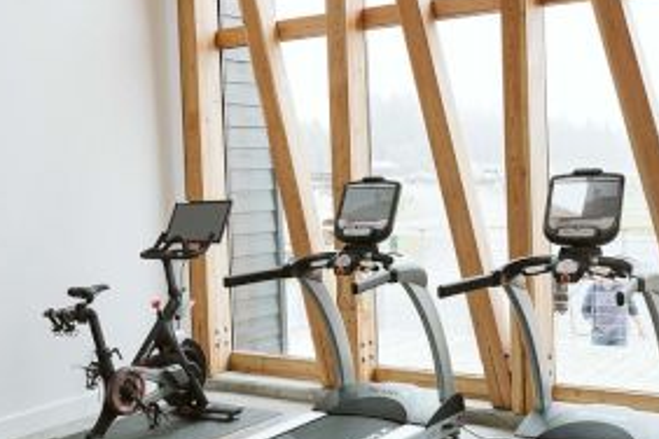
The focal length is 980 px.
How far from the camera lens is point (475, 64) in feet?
19.5

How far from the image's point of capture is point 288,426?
5405 mm

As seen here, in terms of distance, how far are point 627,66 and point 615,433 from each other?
190cm

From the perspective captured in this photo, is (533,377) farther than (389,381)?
No

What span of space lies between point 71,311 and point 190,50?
7.55 ft

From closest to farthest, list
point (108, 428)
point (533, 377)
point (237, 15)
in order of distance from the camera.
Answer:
point (533, 377) → point (108, 428) → point (237, 15)

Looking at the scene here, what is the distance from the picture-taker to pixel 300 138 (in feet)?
22.0

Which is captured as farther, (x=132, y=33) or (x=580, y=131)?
(x=132, y=33)

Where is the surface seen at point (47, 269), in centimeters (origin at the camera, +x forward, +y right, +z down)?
(622, -176, 31)

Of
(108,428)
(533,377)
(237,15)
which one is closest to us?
(533,377)

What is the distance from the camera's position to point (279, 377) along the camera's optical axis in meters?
7.07

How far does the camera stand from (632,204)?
18.0 feet

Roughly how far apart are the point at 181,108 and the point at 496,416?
315 cm

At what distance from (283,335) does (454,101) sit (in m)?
2.32

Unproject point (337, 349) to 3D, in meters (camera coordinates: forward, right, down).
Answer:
(5.68, 0.05, 0.75)

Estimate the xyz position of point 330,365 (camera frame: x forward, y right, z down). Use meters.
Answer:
(6.58, 0.01, 0.98)

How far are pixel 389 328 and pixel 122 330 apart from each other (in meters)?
1.83

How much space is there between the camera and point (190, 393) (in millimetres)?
6131

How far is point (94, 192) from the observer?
6.52m

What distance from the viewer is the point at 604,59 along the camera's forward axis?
5.50 metres

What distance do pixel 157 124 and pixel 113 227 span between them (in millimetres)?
836

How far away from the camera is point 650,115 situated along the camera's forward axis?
5.10m

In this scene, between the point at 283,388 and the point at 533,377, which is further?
the point at 283,388
